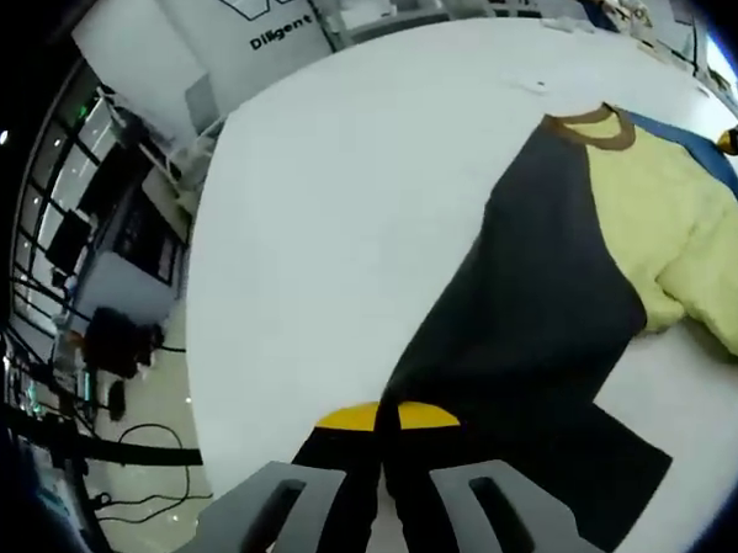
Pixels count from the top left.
Determine whether pixel (x=513, y=293) or pixel (x=263, y=330) is closer to the camera.

pixel (x=513, y=293)

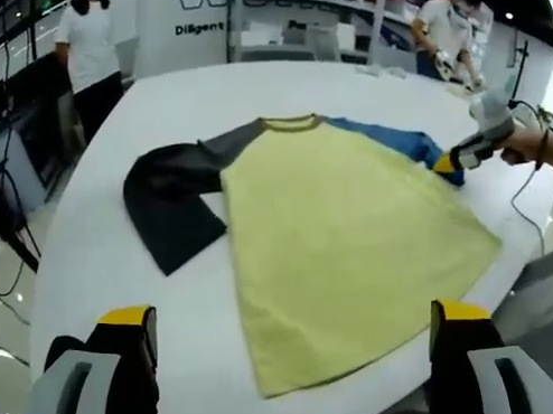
Determine whether pixel (x=364, y=260) or pixel (x=254, y=17) is closer to the camera.

pixel (x=364, y=260)

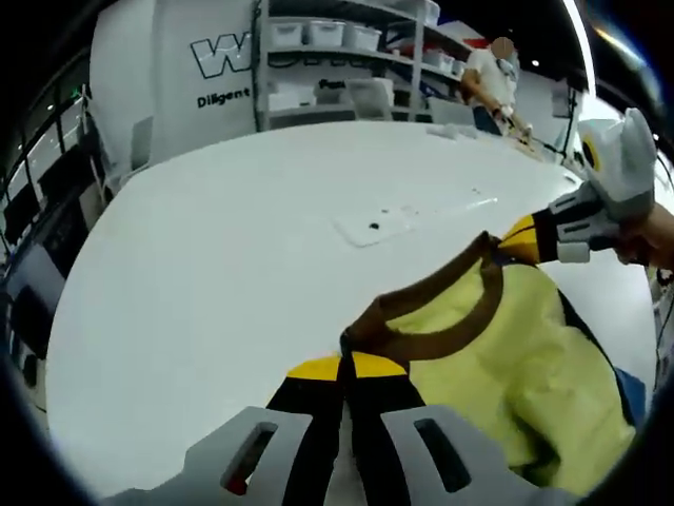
Determine whether pixel (x=245, y=81) or pixel (x=478, y=367) is closer to the camera.

pixel (x=478, y=367)

